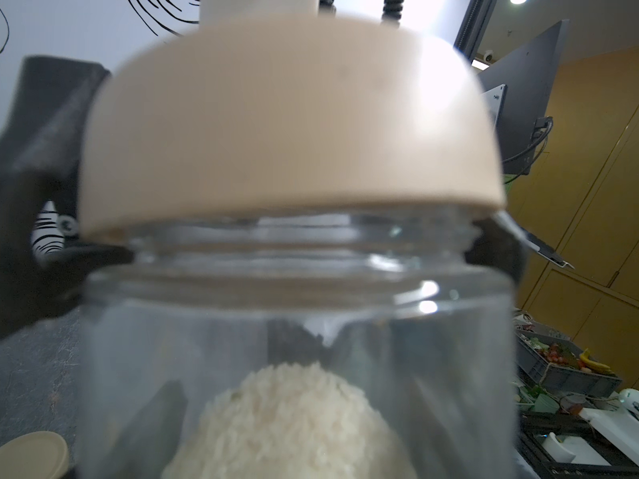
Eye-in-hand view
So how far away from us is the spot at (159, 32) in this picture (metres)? 0.496
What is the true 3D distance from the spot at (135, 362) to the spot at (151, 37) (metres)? 0.657
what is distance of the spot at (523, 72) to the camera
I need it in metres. 0.557
